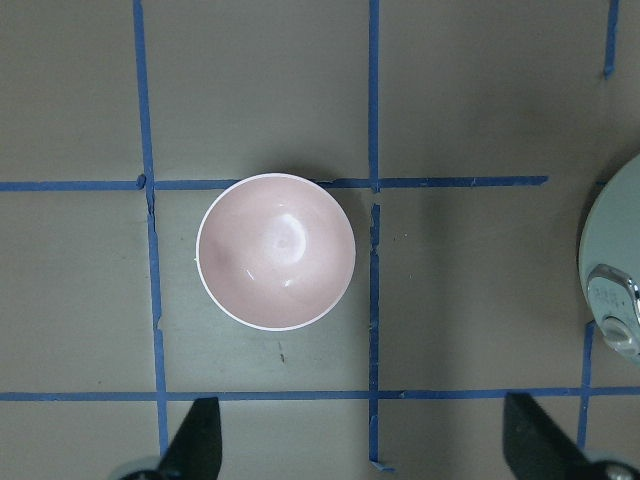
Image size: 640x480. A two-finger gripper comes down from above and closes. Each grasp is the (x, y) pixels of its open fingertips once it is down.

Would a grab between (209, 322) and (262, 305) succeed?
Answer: No

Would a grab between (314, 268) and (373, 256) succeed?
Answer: Yes

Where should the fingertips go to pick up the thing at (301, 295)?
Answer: [[283, 249], [350, 290]]

